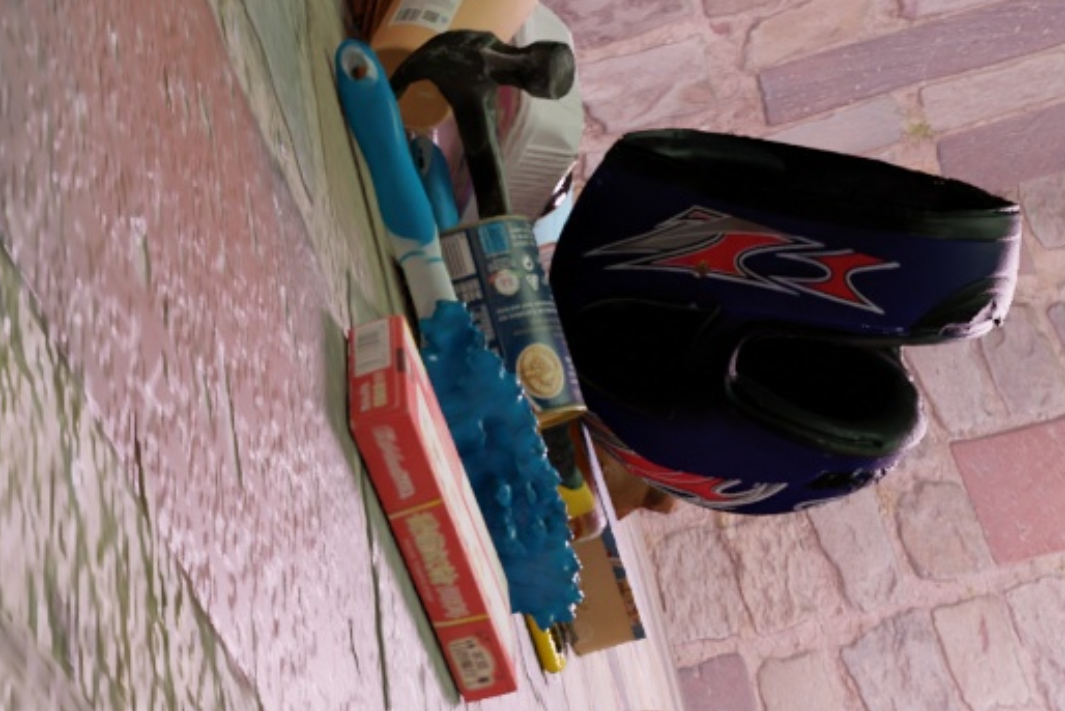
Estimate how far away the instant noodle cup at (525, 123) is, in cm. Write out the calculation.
Edges: (546, 3), (546, 226)
Physical span ≈ 14.8 cm
Span in pixels = 226 − 3 = 223 px
Focal length ≈ 1900 px
Distance from the camera = focal length × physical span ÷ span in pixels = 1900 × 14.8 ÷ 223 = 126.1 cm
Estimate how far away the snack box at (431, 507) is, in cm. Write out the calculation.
Edges: (355, 324), (499, 697)
Physical span ≈ 16.5 cm
Span in pixels = √((499 − 355)² + (697 − 324)²) = 400 px
Distance from the camera = focal length × physical span ÷ span in pixels = 1900 × 16.5 ÷ 400 = 78.4 cm
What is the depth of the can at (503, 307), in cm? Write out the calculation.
Edges: (478, 220), (558, 424)
Physical span ≈ 11.7 cm
Span in pixels = √((558 − 478)² + (424 − 220)²) = 219 px
Distance from the camera = focal length × physical span ÷ span in pixels = 1900 × 11.7 ÷ 219 = 101.5 cm
